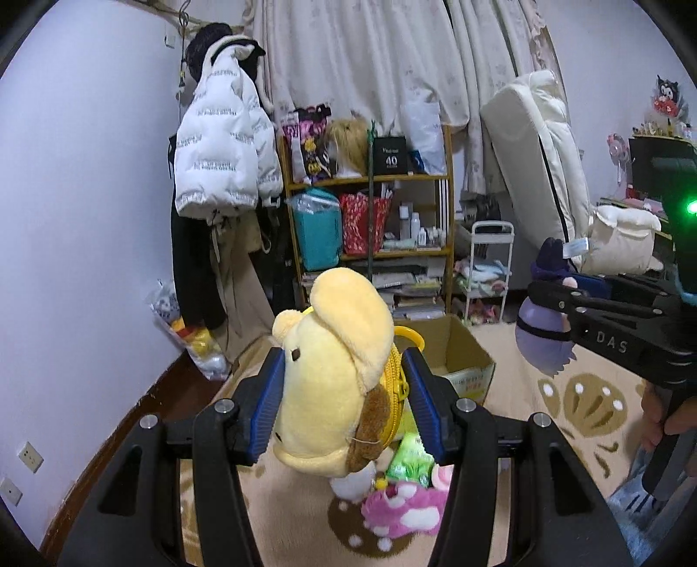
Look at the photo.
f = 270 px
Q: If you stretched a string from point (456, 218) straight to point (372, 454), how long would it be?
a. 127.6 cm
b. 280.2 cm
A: a
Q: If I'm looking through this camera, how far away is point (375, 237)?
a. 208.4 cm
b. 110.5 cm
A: b
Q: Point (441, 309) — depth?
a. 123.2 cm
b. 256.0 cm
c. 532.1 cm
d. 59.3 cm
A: a
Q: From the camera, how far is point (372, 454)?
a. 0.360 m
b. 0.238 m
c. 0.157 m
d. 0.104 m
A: d
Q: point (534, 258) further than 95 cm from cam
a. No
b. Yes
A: b
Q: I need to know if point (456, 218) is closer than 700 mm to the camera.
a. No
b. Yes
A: a
